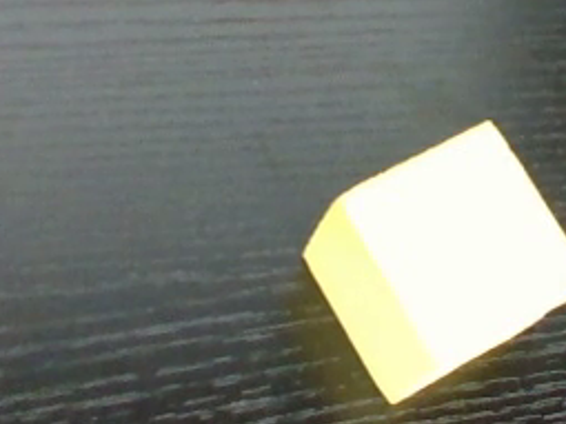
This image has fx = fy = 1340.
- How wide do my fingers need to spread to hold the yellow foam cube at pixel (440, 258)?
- About 5 centimeters.
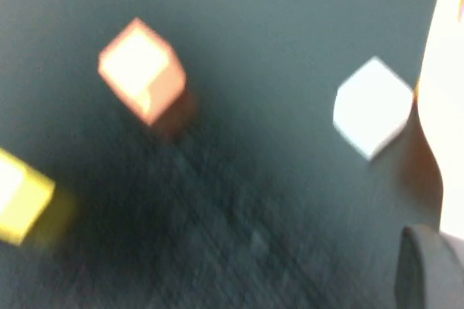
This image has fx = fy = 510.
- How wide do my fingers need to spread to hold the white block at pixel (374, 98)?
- About 5 centimeters.
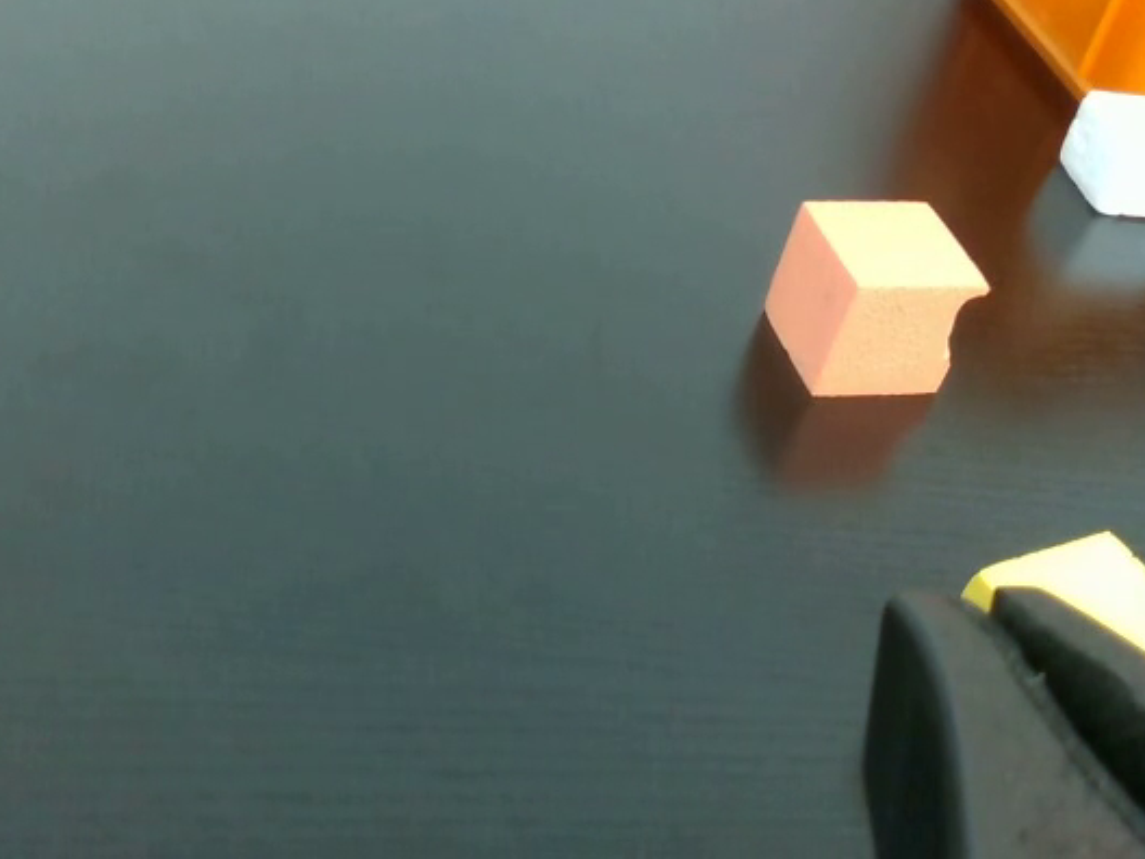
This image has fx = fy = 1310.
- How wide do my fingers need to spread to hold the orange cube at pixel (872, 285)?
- About 5 centimeters.
